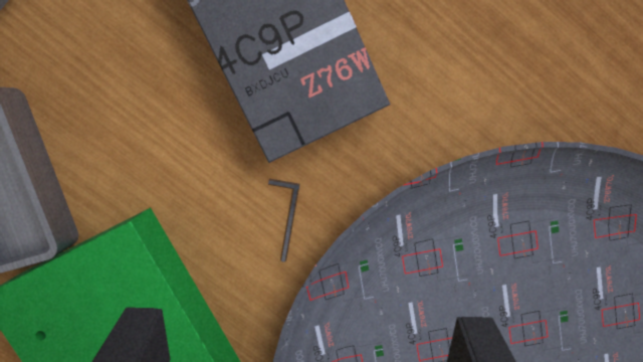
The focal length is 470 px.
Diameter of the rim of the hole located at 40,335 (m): 0.005
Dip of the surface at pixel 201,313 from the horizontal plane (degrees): 90
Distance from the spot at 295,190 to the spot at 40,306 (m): 0.130
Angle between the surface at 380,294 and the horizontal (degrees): 0
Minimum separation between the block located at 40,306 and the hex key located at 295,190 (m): 0.046
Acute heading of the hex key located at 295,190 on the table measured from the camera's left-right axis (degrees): 80
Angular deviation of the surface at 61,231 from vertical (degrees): 0
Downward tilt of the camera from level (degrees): 80
